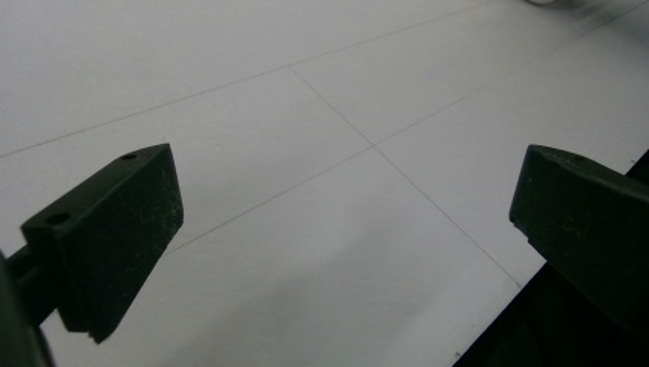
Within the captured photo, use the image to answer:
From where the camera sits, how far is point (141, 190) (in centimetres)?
7.2

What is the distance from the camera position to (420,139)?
0.697ft

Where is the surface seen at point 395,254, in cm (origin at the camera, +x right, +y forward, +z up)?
(3.4, 16.2, -3.4)

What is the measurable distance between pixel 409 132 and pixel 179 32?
0.608 feet

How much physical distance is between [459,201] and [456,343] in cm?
7.8

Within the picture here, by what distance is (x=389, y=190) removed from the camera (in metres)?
0.185

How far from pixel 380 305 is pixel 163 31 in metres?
0.244

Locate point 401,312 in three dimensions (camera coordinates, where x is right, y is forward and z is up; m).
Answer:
(0.034, 0.145, -0.056)

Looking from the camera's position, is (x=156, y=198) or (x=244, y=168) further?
(x=244, y=168)

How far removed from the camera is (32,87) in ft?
0.637

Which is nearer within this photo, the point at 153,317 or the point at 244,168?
the point at 153,317

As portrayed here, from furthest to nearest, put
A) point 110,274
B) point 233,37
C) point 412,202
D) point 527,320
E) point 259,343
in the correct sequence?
point 233,37
point 412,202
point 527,320
point 259,343
point 110,274

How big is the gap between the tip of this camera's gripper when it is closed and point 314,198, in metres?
0.069

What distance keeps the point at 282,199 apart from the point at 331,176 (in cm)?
3.1

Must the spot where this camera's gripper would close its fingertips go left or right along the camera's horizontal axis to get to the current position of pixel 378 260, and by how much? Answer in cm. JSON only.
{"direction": "right", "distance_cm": 2.1}

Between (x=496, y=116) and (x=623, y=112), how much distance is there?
0.392 ft

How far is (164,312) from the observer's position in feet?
0.432

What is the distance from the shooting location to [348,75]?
24.4 centimetres

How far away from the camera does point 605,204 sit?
6.5 centimetres

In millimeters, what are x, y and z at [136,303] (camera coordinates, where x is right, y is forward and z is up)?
(-75, 132, -48)

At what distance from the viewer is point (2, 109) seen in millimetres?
181

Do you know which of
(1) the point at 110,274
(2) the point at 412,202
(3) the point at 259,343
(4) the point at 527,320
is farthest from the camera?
(2) the point at 412,202

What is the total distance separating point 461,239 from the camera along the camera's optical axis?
172 millimetres

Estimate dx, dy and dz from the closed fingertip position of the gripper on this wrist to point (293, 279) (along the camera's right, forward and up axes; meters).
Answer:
(-0.019, 0.040, -0.047)

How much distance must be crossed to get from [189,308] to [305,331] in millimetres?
48

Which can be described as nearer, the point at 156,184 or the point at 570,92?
the point at 156,184

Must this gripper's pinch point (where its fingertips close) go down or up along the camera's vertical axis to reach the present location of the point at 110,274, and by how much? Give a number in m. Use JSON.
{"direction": "down", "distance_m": 0.022}
